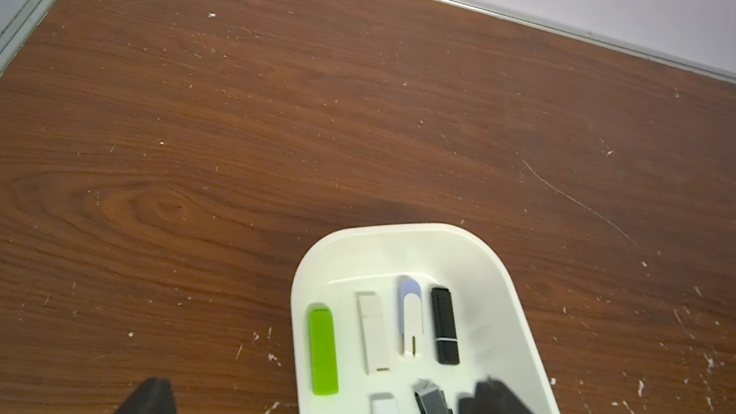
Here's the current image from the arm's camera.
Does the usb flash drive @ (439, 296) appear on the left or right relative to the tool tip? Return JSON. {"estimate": "right"}
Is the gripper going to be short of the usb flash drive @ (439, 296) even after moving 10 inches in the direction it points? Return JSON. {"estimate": false}
